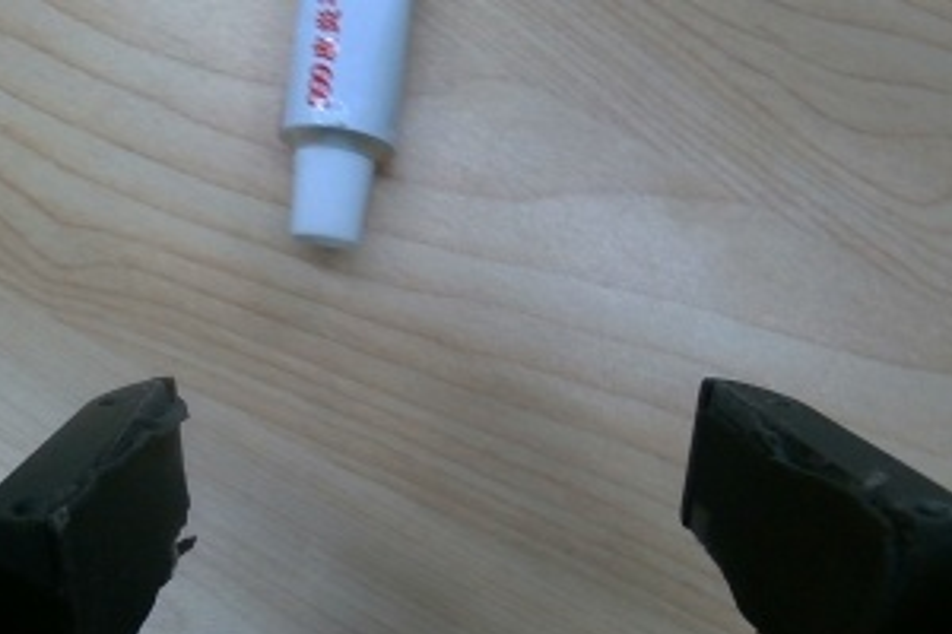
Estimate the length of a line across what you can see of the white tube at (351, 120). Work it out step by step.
Actual size ≈ 1.9 cm
Edges: (288, 112), (394, 127)
Size in the image = sqrt((394 - 288)^2 + (127 - 112)^2) = 107 px
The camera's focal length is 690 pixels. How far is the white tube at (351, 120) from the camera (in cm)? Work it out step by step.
Depth = focal length * actual size / size in the image = 690 * 1.9 / 107 = 12.3 cm
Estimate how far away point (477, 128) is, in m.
0.138
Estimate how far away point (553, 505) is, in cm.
14.5
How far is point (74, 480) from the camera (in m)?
0.069
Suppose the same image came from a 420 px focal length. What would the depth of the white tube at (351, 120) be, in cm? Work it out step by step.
Depth = focal length * actual size / size in the image = 420 * 1.9 / 107 = 7.5 cm
